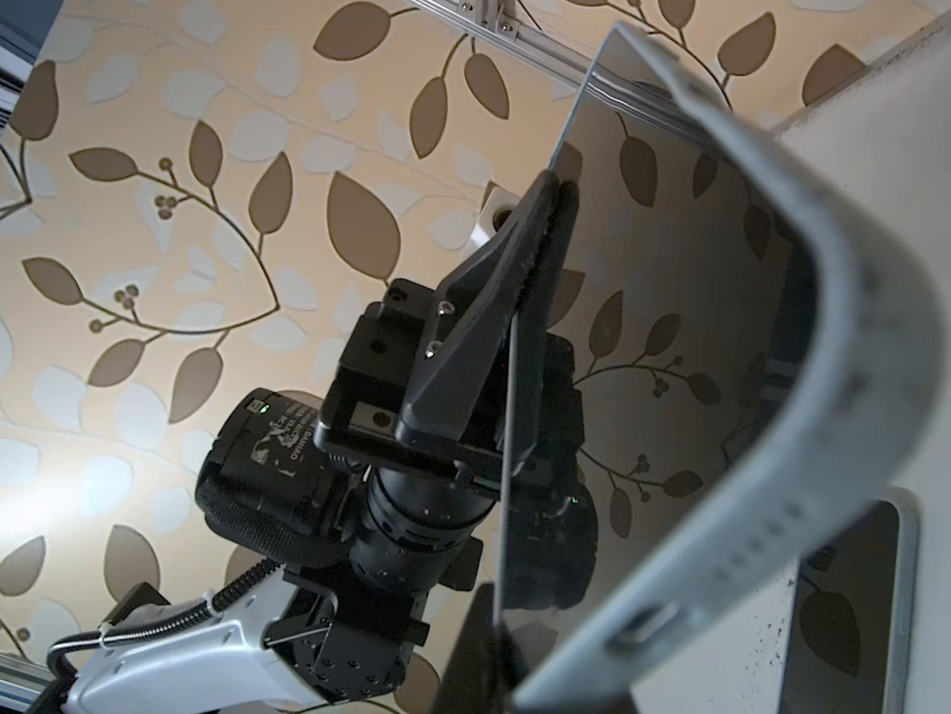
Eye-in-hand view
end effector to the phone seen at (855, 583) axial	12.9 centimetres
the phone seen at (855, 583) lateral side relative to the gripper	right
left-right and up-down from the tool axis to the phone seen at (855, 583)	19.1 centimetres right, 16.4 centimetres down
